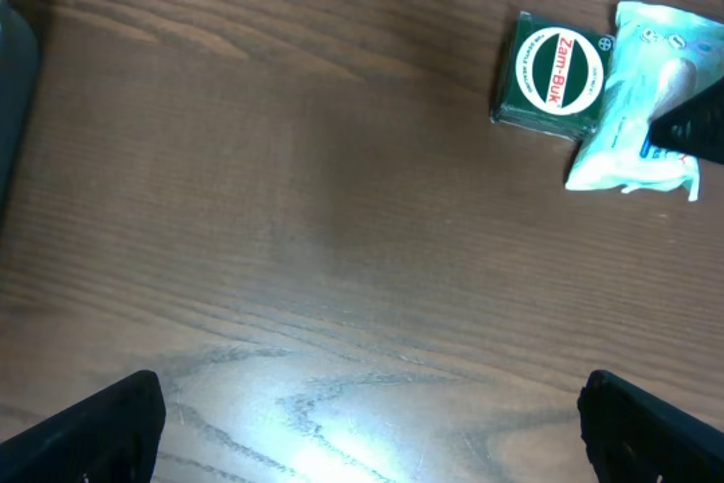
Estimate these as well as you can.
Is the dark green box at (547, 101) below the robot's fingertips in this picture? No.
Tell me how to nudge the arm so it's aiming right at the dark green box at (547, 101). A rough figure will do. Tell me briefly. Shift it 110 millimetres to the right and 33 millimetres up.
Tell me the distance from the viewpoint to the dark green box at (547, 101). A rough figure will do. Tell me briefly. Its depth is about 265 millimetres.
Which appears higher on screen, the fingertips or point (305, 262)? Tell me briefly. Point (305, 262) is higher in the camera image.
